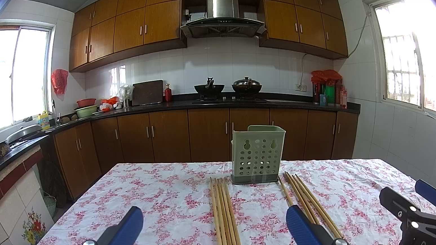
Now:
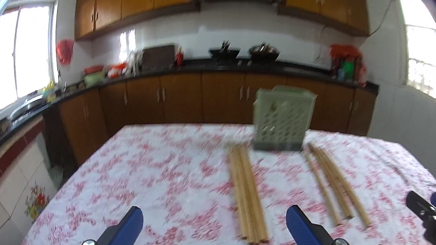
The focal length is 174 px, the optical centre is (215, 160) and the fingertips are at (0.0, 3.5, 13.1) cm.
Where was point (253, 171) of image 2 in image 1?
[232, 202]
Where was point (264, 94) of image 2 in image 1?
[238, 133]
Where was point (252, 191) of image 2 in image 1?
[229, 218]
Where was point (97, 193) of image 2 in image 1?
[96, 222]
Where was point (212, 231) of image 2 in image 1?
out of view
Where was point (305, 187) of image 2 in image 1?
[278, 212]
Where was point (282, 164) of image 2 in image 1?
[258, 194]
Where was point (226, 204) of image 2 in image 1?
[207, 231]
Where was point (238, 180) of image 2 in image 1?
[218, 210]
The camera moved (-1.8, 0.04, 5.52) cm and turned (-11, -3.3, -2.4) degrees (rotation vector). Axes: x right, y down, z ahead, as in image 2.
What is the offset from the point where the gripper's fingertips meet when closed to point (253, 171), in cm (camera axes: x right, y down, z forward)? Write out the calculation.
Same point in image 1: (232, 202)
Lens distortion: too large to triangulate
Depth by eye ~ 33.2 cm
Right of the camera ~ 7.5 cm
Down from the camera ~ 2.1 cm
Offset = (right, down, depth) - fingertips = (7.5, 2.1, 33.2) - (0.0, 3.5, 13.1) = (7.5, -1.4, 20.1) cm
Would closing now pinch that exact spot? no
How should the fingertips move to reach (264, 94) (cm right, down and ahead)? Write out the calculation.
Same point in image 1: (238, 133)
Lens distortion: too large to triangulate
Depth by eye ~ 31.8 cm
Right of the camera ~ 9.7 cm
Down from the camera ~ -13.1 cm
Offset = (right, down, depth) - fingertips = (9.7, -13.1, 31.8) - (0.0, 3.5, 13.1) = (9.7, -16.6, 18.7) cm
Would closing now pinch that exact spot? no
